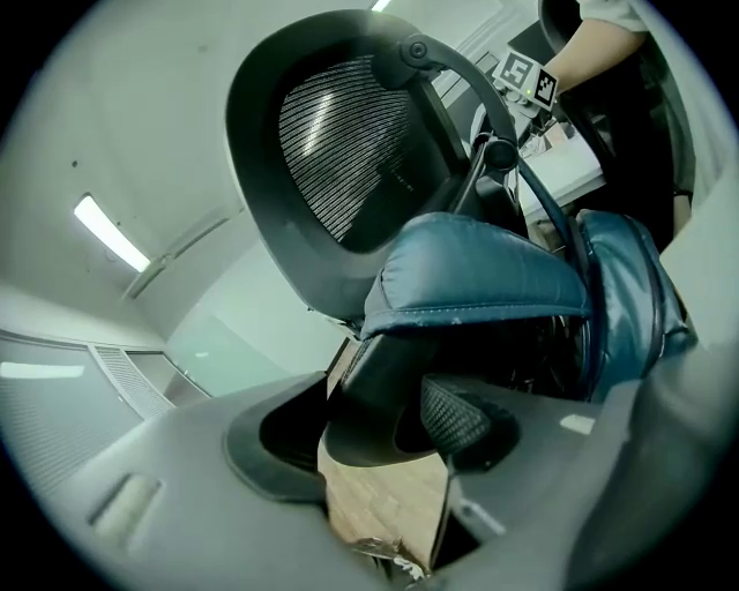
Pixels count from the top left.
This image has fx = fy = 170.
How far away does point (277, 318) sit from the point where this was shot in m? Answer: 2.53 m
I'm trying to tell which is farther from the camera, point (228, 297) or point (249, 248). Answer: Point (249, 248)
depth of point (225, 232)
Use m. Answer: 2.35 m
1 m: is point (241, 369) farther than that from the camera? (Y/N) Answer: Y
